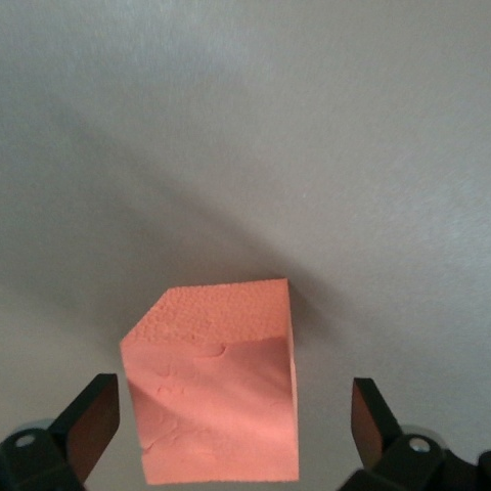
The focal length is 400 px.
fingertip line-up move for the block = Left 0.01 m, up 0.03 m.
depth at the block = 0.13 m.
